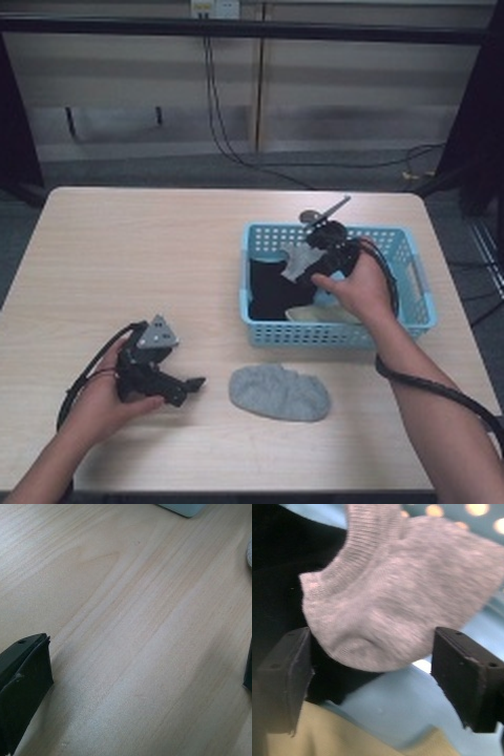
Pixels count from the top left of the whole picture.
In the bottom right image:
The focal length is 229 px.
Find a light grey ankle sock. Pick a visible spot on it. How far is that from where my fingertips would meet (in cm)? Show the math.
Where the fingertips would meet: at (369, 643), depth: about 11.2 cm
Light grey ankle sock: at (402, 593), depth: about 9.7 cm
Forward = object depth - fingertip depth = 9.7 - 11.2 = -1.5 cm
Right of the fingertips: about 1.3 cm
Down from the fingertips: about -2.2 cm
Straight-line distance = sqrt(forward^2 + right^2 + down^2) = sqrt((-1.5)^2 + 1.3^2 + (-2.2)^2) = 3.0 cm
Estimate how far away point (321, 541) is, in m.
0.135
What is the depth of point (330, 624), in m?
0.108
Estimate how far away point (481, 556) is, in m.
0.093
